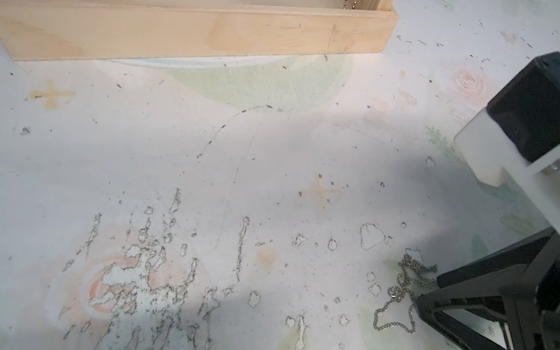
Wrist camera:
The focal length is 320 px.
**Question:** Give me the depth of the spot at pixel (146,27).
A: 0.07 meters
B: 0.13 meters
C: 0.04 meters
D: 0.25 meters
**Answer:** D

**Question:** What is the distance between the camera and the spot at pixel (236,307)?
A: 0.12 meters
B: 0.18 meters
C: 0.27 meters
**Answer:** B

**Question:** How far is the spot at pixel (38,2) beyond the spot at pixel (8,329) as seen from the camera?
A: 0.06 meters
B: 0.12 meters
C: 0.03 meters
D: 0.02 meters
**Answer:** A

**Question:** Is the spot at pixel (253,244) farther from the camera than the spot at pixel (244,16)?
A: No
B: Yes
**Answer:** A

